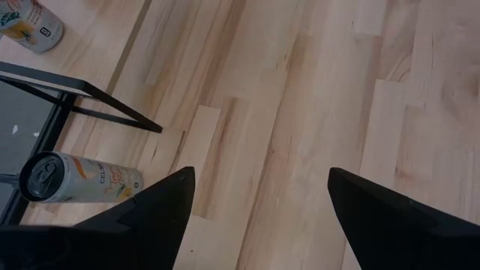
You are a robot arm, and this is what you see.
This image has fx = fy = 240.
[request] Could you tell me how far to the left or right the can seen at (62, 177) is from the fingers? Answer in a sentence.
[reply] Lining my fingers up with the can seen at (62, 177) takes a sideways move of 20.2 cm to the left.
[request] How far should the end effector advance along its axis to be level with the can seen at (62, 177)? Answer in a sentence.
[reply] In the pointing direction, the distance still to close between the jaws and the can seen at (62, 177) is 13.0 cm.
